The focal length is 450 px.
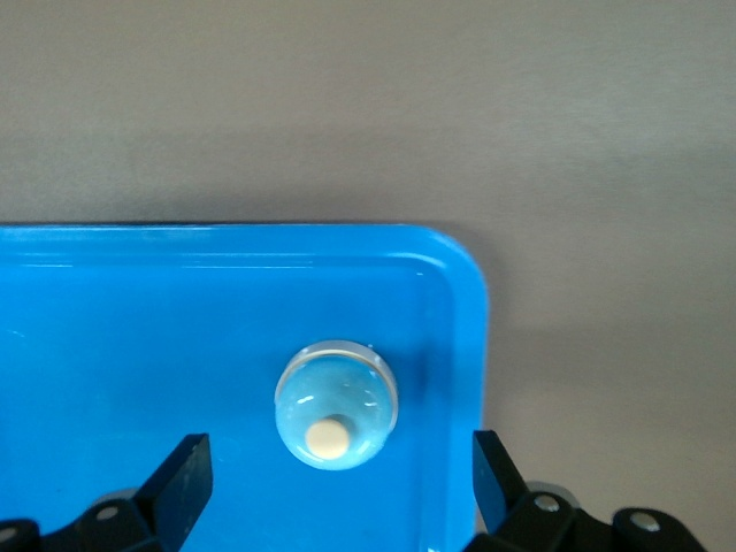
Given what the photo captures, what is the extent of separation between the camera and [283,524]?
26.3 centimetres

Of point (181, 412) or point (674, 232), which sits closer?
point (674, 232)

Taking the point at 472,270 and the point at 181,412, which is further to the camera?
the point at 181,412

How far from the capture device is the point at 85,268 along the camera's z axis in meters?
0.24

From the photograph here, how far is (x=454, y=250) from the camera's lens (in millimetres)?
193

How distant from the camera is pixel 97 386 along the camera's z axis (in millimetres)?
252

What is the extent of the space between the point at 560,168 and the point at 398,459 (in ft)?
0.58

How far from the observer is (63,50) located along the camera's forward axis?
0.713 feet

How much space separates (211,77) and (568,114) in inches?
6.81

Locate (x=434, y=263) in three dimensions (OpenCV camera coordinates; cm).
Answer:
(2.8, -0.6, 19.5)

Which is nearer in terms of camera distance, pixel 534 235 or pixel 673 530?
pixel 673 530

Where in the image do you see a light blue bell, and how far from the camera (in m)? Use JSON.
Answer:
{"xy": [337, 406], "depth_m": 0.206}

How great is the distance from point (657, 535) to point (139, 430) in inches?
10.15

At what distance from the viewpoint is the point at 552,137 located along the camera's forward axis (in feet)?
0.70

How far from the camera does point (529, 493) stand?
109 mm

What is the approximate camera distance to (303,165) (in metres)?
0.22

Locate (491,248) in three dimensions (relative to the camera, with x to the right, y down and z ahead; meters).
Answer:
(0.061, -0.015, 0.225)

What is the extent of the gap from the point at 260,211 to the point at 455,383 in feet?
0.42
